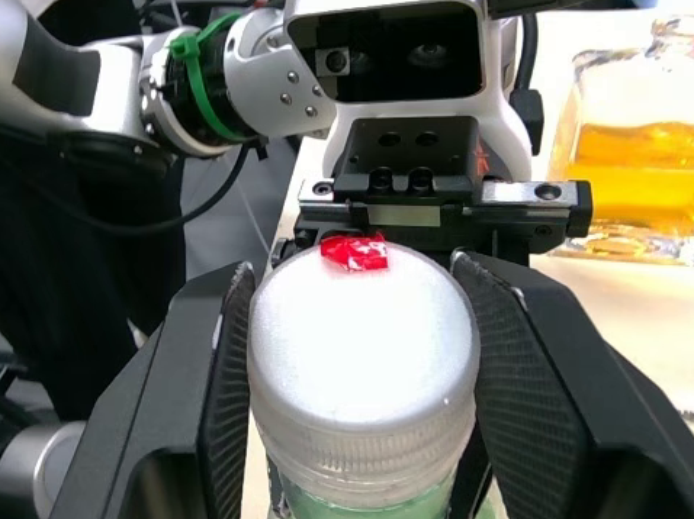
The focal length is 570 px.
How much distance separates the camera from the square bottle at column 642, row 167, in millimetres?
Answer:
~320 mm
How much distance separates the camera from pixel column 386, row 15, in millimetres?
Answer:
~118 mm
How much distance separates the camera from the cap at column 362, row 348, in millimetres?
Answer:
~85 mm
How much distance separates the camera from pixel column 263, row 134, in millimetres?
Answer:
~269 mm
How much distance separates the camera from pixel column 294, row 490, in millimetres?
Answer:
~104 mm
How much distance separates the camera from pixel column 546, row 200, in millimetres?
Answer:
~144 mm
